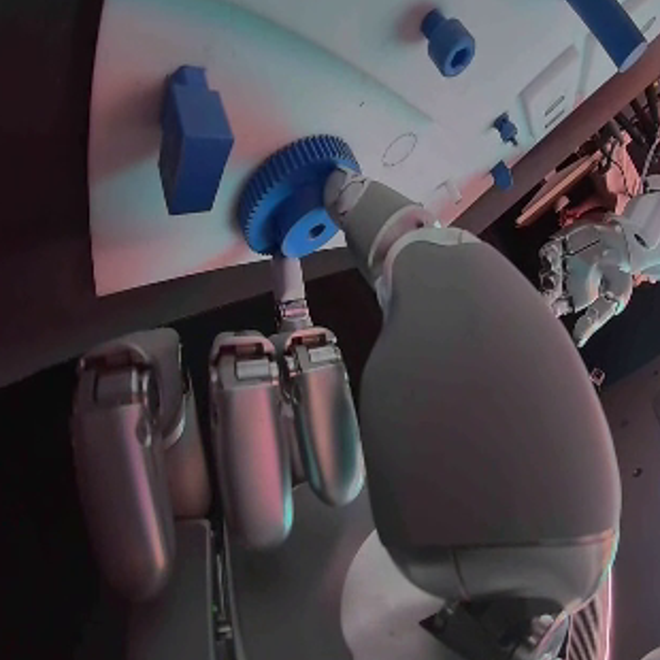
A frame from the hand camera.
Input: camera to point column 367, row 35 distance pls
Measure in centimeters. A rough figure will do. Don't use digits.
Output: Six centimetres
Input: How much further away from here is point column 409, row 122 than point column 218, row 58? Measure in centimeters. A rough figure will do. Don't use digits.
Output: Six centimetres
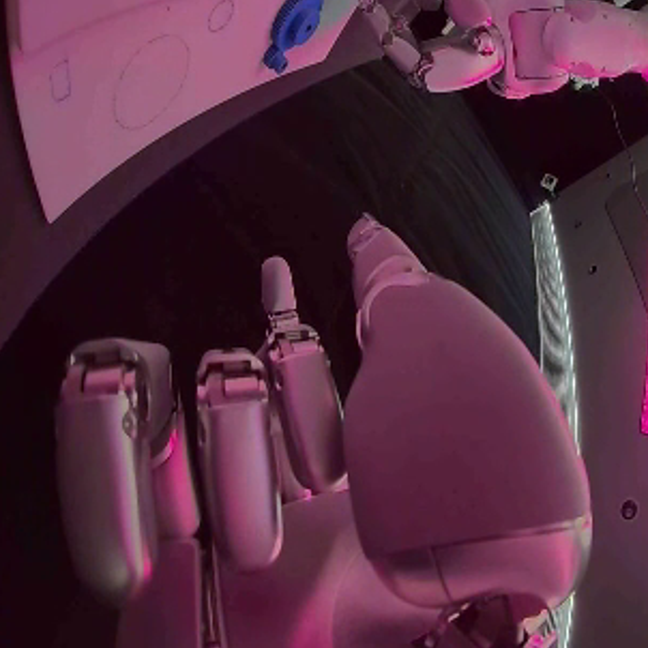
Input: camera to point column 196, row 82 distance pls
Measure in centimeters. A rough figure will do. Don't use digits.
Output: Nineteen centimetres
